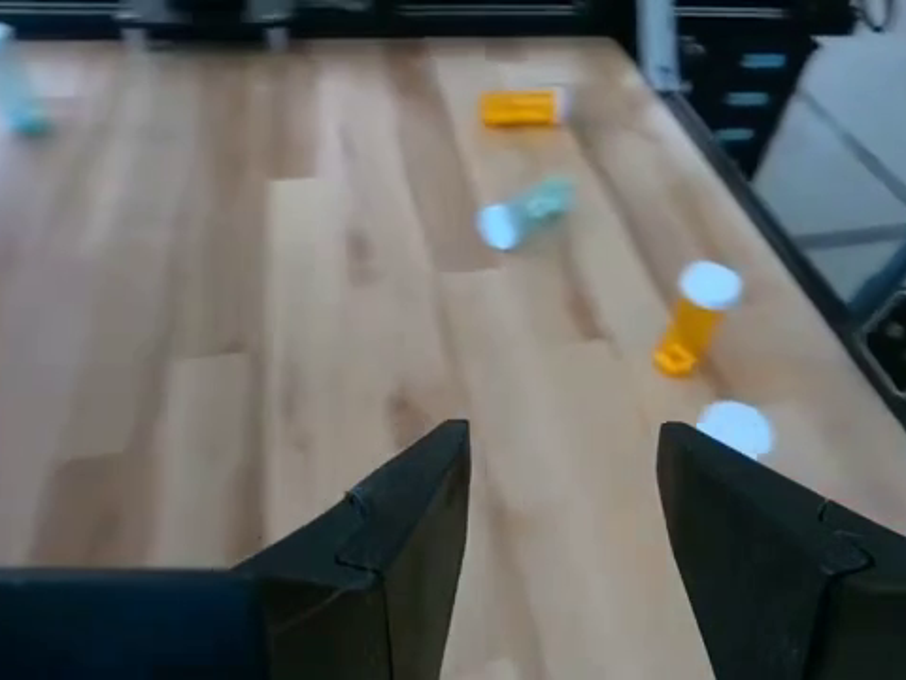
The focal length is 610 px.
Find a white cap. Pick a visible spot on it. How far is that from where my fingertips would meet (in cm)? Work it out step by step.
Where the fingertips would meet: pixel (576, 452), depth ≈ 11.0 cm
White cap: pixel (735, 424), depth ≈ 23.6 cm
Ahead = object depth - fingertip depth = 23.6 - 11.0 = 12.6 cm
Right of the fingertips ≈ 7.3 cm
Down from the fingertips ≈ 1.1 cm
Total distance = sqrt(ahead^2 + right^2 + down^2) = sqrt(12.6^2 + 7.3^2 + 1.1^2) = 14.6 cm
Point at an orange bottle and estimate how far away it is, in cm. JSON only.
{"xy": [710, 282], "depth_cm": 28.6}
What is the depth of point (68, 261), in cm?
33.3
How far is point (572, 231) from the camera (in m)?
0.396
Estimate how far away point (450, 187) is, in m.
0.412
